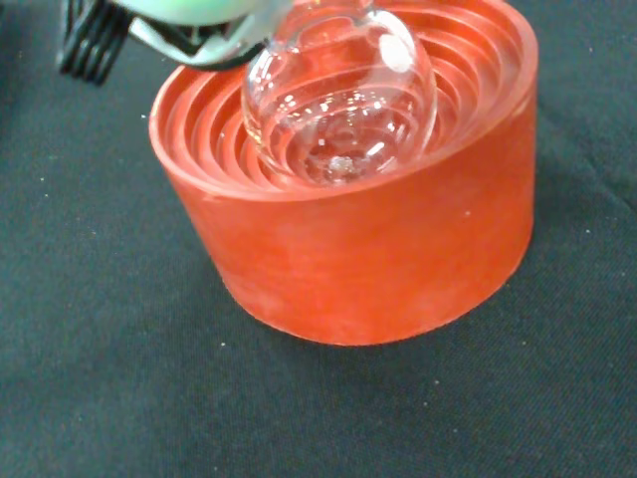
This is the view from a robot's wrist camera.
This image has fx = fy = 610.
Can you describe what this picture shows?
A clear rounded glass vessel sits in a red ribbed stand on a dark cloth, with part of a gripper at the upper left.
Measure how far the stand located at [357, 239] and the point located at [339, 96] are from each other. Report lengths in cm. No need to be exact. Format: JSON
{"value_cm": 4}
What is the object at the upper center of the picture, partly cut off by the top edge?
It is a clear, rounded glass vessel.
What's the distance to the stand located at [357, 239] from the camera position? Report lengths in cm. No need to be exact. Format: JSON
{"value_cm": 13}
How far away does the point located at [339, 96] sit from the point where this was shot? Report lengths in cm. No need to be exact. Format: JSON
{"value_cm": 15}
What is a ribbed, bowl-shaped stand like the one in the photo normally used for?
Holding round-bottomed vessels upright
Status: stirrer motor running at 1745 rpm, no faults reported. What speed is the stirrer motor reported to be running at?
1745 rpm
